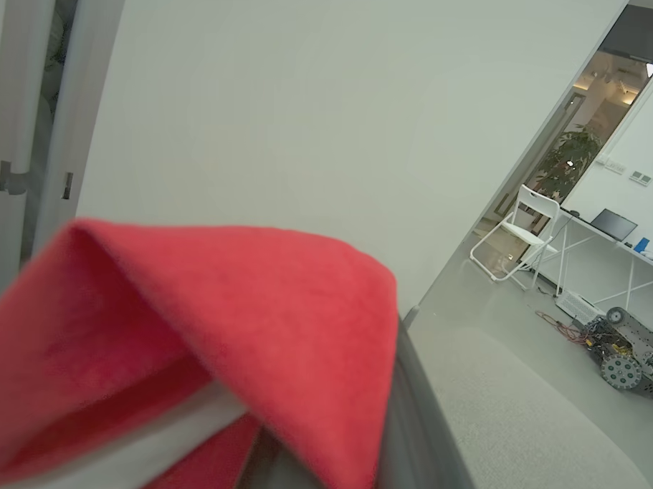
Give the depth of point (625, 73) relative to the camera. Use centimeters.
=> 299.6 centimeters from the camera.
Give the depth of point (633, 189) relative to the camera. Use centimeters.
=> 276.9 centimeters from the camera.
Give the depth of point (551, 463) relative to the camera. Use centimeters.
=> 54.1 centimeters from the camera.
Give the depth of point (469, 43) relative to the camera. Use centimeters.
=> 60.7 centimeters from the camera.
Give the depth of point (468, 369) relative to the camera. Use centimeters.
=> 68.6 centimeters from the camera.
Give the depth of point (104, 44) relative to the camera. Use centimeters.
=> 35.6 centimeters from the camera.
